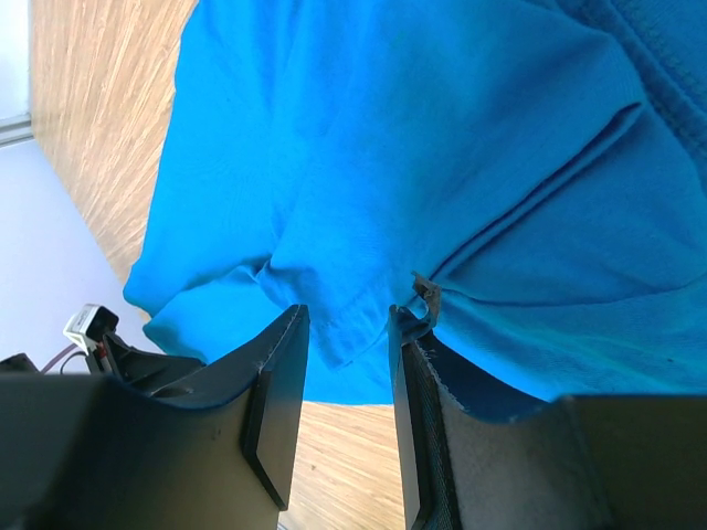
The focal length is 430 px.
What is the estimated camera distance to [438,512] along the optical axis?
7.5cm

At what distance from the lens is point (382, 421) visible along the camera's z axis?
268 millimetres

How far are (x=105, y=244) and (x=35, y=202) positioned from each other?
0.148 meters

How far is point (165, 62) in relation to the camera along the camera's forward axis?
25.2 cm

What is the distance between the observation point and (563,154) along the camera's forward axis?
4.14 inches

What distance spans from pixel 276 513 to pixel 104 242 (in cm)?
63.0

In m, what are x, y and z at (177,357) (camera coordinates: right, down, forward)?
(-0.204, 0.106, 0.494)

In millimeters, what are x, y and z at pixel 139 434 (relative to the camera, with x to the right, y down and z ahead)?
(-21, 16, 41)

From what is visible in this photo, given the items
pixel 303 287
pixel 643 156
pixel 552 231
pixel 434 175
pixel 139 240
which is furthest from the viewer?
pixel 139 240

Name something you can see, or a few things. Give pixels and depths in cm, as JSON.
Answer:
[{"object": "t-shirt", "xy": [420, 144], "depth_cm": 13.7}]

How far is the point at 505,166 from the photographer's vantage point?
0.396 ft

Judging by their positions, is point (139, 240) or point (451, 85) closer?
point (451, 85)

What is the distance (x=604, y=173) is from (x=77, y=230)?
0.766 m

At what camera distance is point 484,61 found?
0.110 m

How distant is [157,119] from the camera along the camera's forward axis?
11.71 inches

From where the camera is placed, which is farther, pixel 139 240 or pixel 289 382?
pixel 139 240

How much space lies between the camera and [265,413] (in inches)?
3.09

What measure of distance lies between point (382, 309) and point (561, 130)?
0.103 meters
